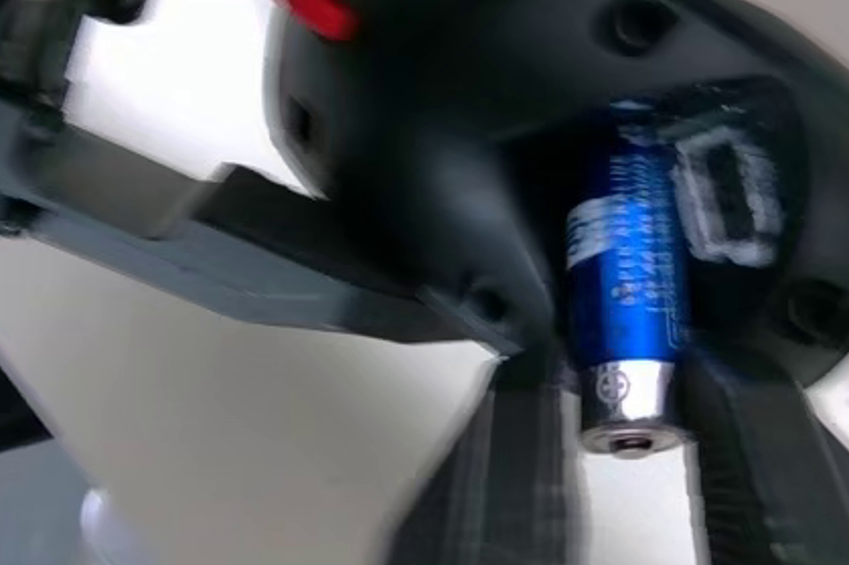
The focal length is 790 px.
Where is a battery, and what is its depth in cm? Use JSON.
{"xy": [623, 225], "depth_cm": 10.0}
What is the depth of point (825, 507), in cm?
6.6
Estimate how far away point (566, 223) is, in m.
0.105
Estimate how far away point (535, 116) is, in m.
0.098
